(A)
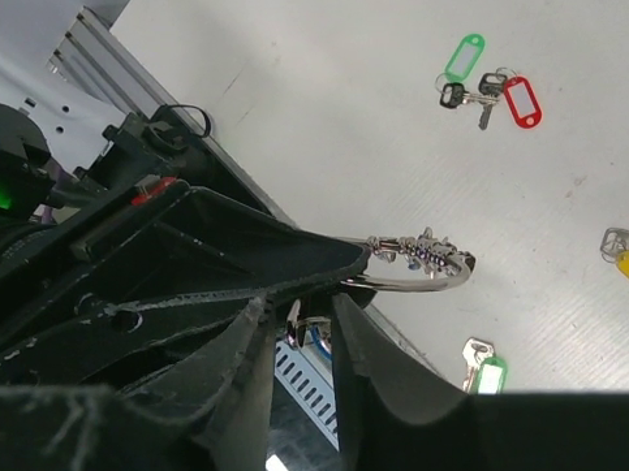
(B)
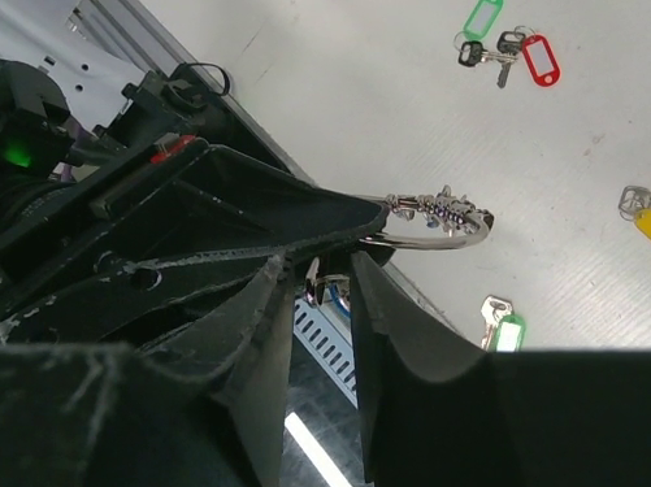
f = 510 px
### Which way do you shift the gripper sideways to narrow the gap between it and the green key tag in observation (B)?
right

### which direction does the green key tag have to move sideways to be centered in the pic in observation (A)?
left

